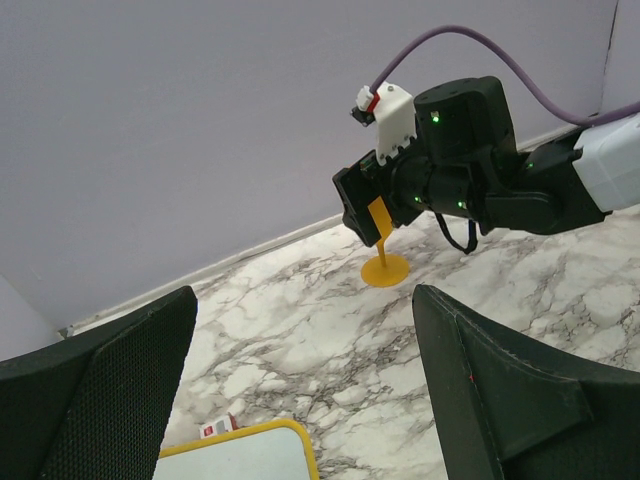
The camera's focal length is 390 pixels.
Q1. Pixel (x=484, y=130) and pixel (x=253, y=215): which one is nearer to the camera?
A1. pixel (x=484, y=130)

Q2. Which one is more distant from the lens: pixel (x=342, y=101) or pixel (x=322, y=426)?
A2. pixel (x=342, y=101)

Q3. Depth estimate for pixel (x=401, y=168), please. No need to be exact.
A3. 42 cm

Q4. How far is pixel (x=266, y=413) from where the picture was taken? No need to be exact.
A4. 46 cm

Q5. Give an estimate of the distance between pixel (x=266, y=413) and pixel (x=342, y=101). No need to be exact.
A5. 50 cm

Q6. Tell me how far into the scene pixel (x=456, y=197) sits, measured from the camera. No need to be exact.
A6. 36 cm

